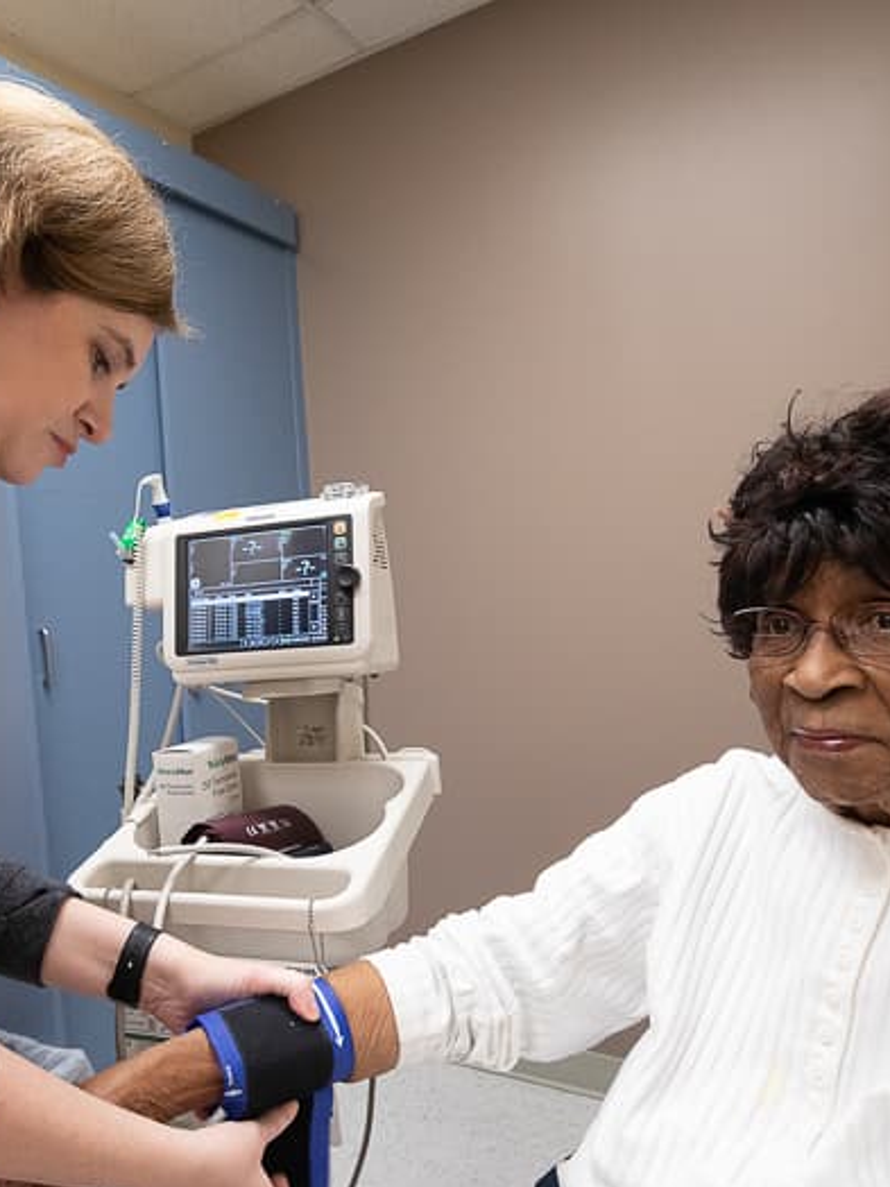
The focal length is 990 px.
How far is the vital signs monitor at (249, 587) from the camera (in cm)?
139.5
